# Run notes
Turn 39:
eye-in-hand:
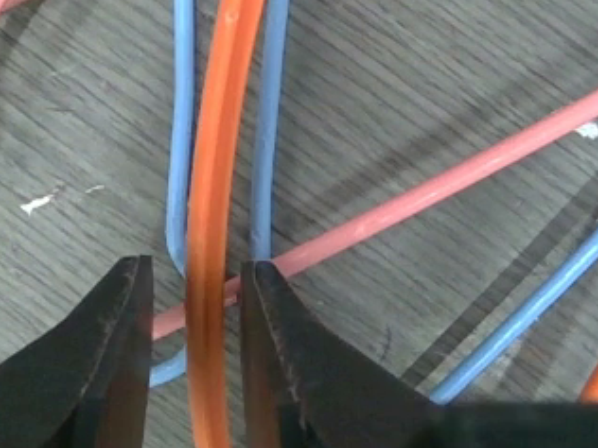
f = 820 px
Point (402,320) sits 17 centimeters from the camera.
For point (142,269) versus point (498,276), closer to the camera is point (142,269).
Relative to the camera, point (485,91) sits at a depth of 16 centimeters.
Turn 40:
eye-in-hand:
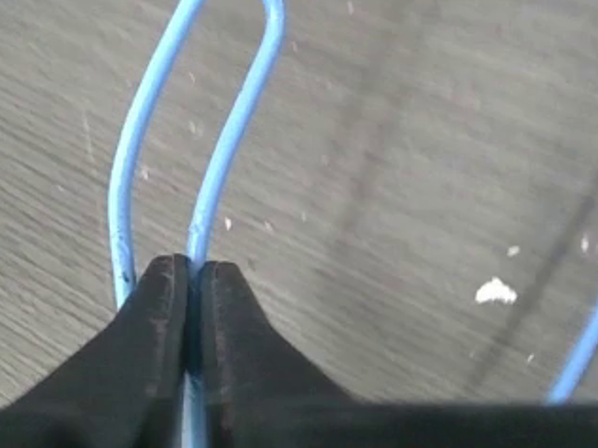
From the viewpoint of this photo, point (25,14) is 29 centimeters away.
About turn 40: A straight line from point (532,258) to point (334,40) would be 9 centimeters long.
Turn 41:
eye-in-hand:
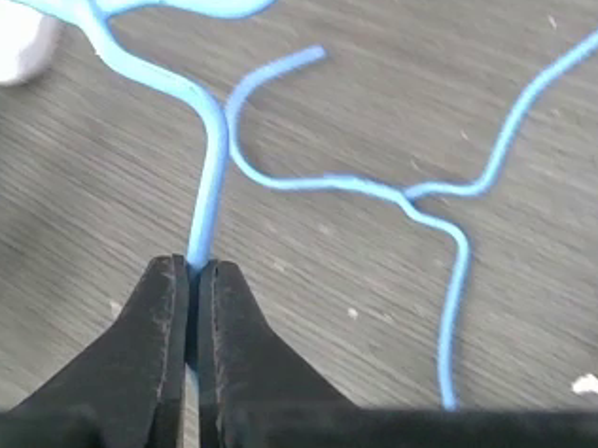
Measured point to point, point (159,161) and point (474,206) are 13 centimeters apart.
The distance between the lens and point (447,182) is 31 centimeters.
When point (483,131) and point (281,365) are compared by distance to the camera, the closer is point (281,365).
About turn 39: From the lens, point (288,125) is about 16 centimeters away.
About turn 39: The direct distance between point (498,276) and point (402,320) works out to 2 centimeters.
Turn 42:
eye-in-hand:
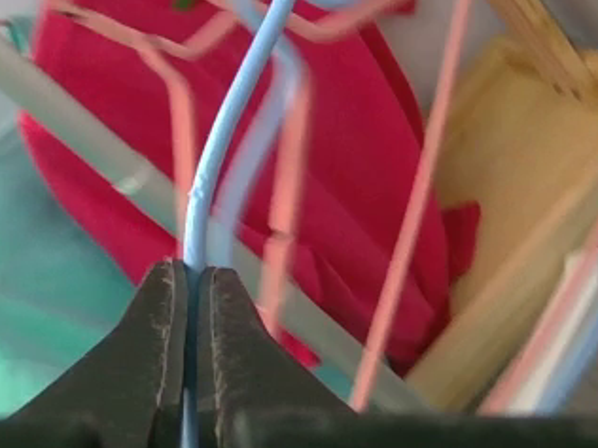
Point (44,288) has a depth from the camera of 43 centimeters.
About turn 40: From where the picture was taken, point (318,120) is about 26 centimeters away.
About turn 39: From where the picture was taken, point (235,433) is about 17 centimeters away.
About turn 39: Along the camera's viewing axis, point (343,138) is 16 centimeters out.
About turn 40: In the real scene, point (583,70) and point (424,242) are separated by 7 centimeters, point to point.
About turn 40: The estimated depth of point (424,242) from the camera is 25 centimeters.
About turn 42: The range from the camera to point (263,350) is 10 centimeters.
